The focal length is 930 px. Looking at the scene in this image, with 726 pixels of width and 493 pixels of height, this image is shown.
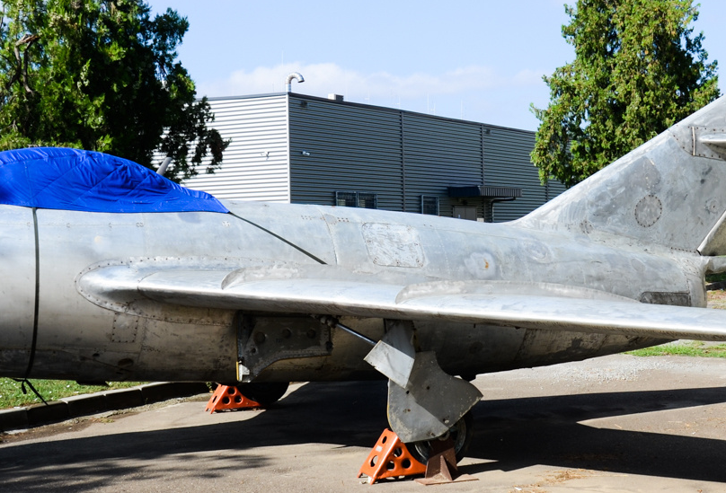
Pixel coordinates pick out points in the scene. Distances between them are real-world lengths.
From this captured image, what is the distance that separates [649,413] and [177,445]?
5847mm

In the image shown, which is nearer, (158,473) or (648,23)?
(158,473)

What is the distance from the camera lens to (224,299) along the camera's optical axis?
8520 mm

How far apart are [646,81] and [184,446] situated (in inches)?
857

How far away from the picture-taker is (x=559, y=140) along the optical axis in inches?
1178

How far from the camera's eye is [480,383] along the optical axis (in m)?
14.6

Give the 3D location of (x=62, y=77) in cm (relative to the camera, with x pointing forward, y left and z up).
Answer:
(1926, 603, 338)

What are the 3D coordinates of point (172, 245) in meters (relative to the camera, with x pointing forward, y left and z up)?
(9.15, 1.85, 0.00)

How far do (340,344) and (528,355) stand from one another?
2513 millimetres

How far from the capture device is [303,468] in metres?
9.08

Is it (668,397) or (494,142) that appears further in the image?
(494,142)

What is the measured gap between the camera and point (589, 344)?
1109 centimetres

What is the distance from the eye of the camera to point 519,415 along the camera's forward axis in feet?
38.6

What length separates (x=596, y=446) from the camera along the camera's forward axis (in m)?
9.85

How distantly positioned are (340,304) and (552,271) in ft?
11.8

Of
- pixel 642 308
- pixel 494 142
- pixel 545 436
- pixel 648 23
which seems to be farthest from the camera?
pixel 494 142

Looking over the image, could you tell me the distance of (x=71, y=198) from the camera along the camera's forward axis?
9132 millimetres

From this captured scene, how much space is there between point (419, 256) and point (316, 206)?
123 centimetres

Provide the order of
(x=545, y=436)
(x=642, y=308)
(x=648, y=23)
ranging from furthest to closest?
(x=648, y=23)
(x=545, y=436)
(x=642, y=308)

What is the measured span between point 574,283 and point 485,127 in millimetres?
37245

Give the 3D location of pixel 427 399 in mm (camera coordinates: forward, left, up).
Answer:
(8647, -603, -1430)

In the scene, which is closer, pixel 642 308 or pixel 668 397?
pixel 642 308

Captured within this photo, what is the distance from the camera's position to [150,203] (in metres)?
9.49
